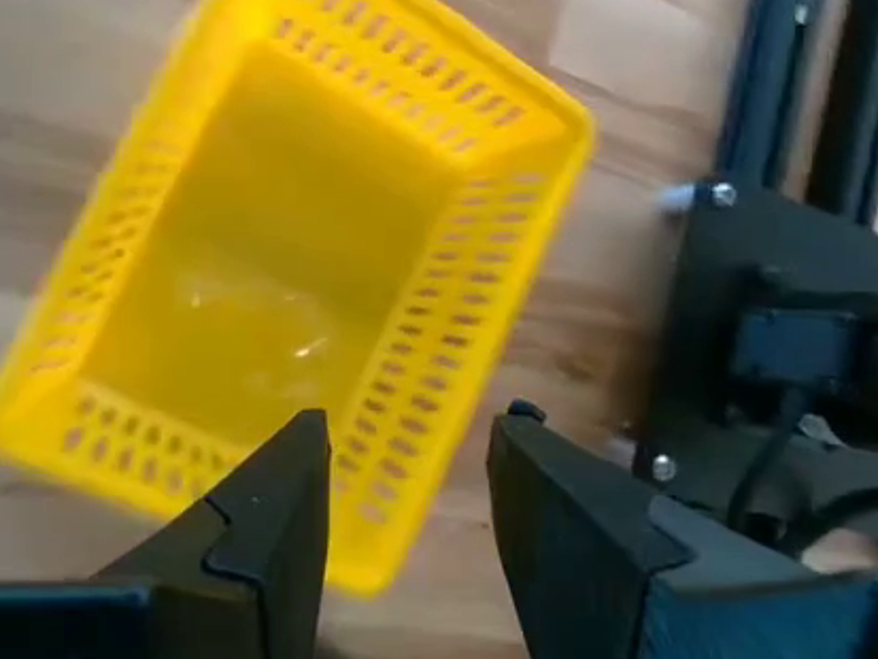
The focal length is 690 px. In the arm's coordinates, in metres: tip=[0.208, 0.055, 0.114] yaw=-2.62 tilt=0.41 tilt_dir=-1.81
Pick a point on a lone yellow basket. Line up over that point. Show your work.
Lone yellow basket: pixel (292, 339)
Where the gripper would land: (268, 348)
Offset right in the image ~ 0.009 m
Offset up in the image ~ 0.003 m
Image right, in the arm's axes = (cos(yaw), sin(yaw)) = (cos(-2.62), sin(-2.62)) = (-0.867, -0.498)
Image up, in the arm's axes = (-sin(yaw), cos(yaw)) = (0.498, -0.867)
Move = offset right * image right + offset up * image up = 0.009 * (-0.867, -0.498) + 0.003 * (0.498, -0.867) = (-0.006, -0.007) m
Goal = tip + move = (0.208, 0.055) + (-0.006, -0.007) = (0.202, 0.048) m
Length of the move = sqrt((-0.006)**2 + (-0.007)**2) = 0.009 m
Lined up before moving (within 0.02 m)? 0.009 < 0.02, so yes
